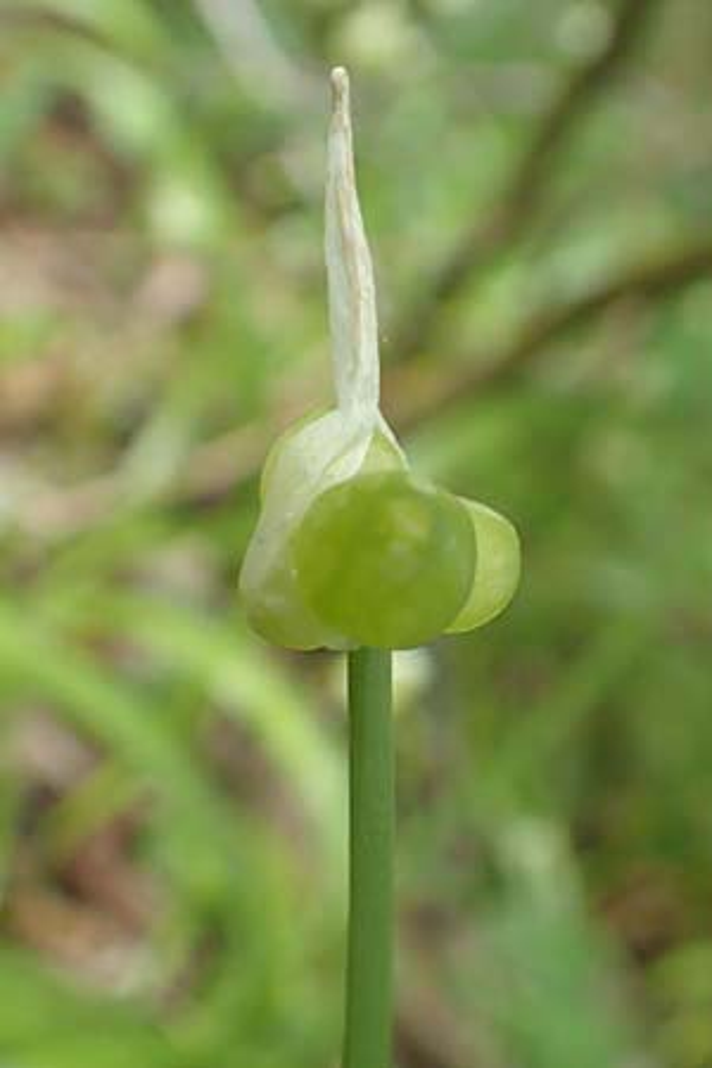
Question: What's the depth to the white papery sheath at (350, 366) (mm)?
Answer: 104mm

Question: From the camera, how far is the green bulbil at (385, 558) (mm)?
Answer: 100mm

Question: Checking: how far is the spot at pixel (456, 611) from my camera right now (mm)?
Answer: 101mm

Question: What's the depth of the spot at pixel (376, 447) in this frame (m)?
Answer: 0.103m

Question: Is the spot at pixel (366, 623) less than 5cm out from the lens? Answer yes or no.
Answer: no

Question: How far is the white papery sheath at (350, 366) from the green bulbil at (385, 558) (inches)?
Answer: 0.3in

